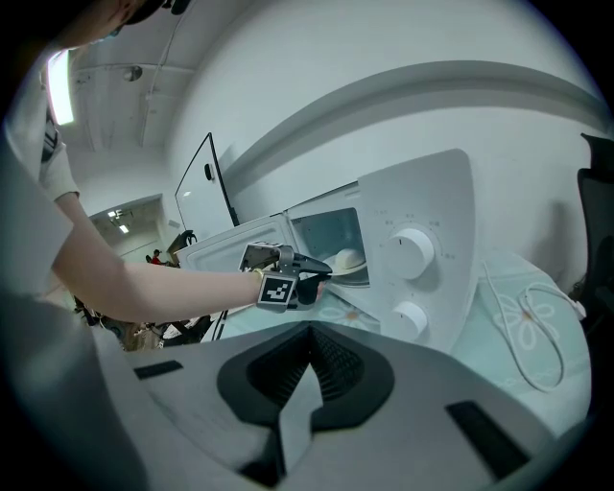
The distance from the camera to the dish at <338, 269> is 0.37 m.
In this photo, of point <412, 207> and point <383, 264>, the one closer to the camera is point <412, 207>.
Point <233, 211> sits 0.88 m from the camera.
